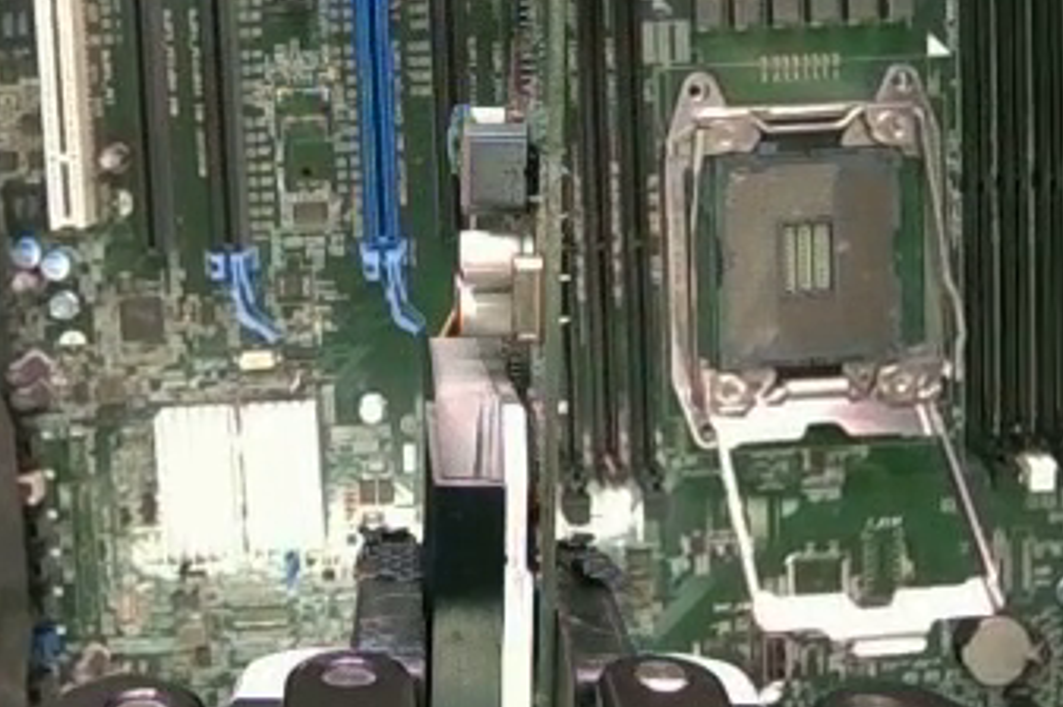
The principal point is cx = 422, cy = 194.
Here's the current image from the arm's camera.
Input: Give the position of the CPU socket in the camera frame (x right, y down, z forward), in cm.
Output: (10.5, 1.1, 33.9)
